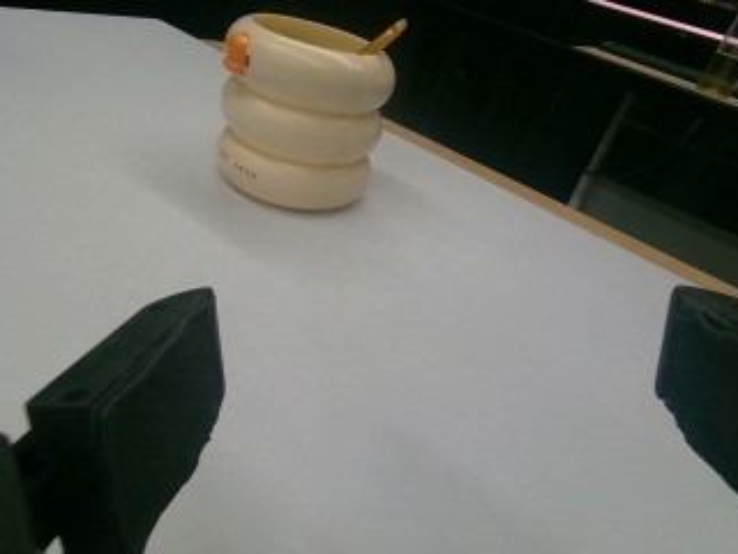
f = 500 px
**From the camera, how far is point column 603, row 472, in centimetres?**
about 20.4 centimetres

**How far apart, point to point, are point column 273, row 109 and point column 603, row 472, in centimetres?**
about 24.6 centimetres

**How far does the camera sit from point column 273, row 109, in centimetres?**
about 28.6 centimetres

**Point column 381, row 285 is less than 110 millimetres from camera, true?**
no

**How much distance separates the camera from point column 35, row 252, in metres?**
about 0.233 metres

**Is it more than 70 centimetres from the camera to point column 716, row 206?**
yes

